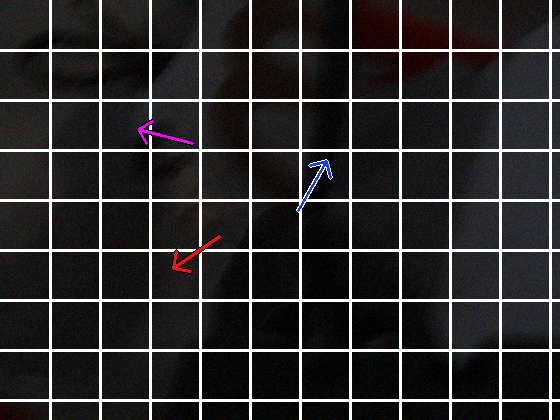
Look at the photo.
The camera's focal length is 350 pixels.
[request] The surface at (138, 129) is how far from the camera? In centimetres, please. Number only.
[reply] 11.2
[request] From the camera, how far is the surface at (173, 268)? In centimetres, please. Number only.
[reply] 12.2
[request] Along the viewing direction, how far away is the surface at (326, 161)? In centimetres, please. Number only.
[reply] 10.6
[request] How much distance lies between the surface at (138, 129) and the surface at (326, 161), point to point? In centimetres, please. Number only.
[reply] 6.1
